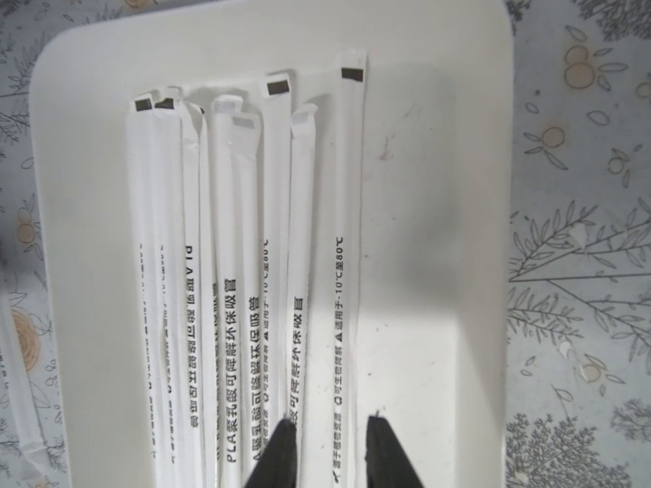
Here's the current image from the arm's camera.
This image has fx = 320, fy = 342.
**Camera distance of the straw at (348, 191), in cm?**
~14.8 cm

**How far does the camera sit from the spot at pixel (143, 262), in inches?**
~6.7 in

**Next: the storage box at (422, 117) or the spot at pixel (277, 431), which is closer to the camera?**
the spot at pixel (277, 431)

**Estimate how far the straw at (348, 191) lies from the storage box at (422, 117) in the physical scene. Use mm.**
~44 mm

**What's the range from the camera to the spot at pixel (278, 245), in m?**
~0.156 m

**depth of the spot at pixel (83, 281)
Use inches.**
~5.9 in

